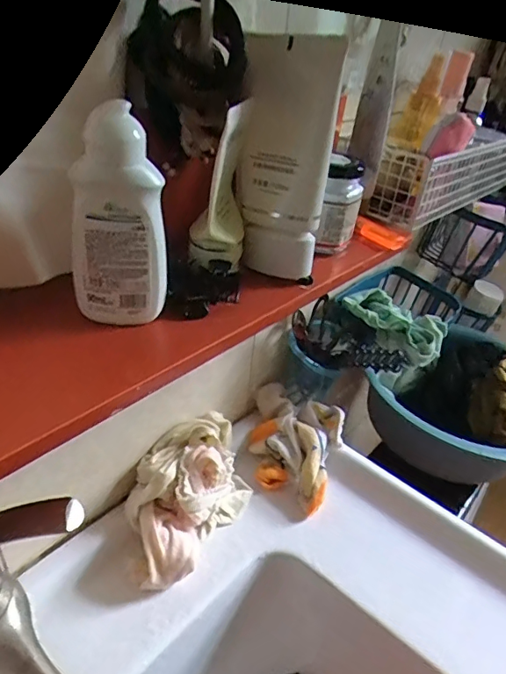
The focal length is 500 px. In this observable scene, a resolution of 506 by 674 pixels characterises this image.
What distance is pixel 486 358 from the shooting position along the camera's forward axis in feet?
2.590

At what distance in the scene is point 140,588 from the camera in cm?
45.0

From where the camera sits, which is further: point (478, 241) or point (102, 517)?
point (478, 241)

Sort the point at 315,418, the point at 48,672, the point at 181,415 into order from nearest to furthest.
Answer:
1. the point at 48,672
2. the point at 181,415
3. the point at 315,418

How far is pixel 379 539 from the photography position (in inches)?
20.36

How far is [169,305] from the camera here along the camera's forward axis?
0.304 m

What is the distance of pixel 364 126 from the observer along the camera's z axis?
0.451 meters

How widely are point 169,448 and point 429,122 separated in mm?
447

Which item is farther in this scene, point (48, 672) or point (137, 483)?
point (137, 483)

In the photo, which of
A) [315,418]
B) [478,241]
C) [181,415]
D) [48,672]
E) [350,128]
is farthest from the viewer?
[478,241]

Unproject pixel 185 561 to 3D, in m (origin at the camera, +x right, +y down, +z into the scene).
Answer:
(-0.060, 0.200, 0.448)

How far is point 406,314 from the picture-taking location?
65.1cm

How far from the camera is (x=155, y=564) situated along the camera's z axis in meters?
0.440

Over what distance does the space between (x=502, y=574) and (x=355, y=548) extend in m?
0.142

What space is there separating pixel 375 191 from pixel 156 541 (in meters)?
0.387

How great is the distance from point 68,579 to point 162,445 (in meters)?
0.141

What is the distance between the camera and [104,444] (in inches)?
19.00

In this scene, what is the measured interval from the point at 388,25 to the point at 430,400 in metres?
0.521

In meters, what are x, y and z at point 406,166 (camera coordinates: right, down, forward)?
(0.142, -0.158, 0.467)

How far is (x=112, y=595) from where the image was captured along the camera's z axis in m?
0.447

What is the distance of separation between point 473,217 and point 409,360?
0.875ft

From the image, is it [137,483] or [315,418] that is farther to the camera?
[315,418]

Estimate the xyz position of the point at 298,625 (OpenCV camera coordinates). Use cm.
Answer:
(4.4, 27.7, 48.4)
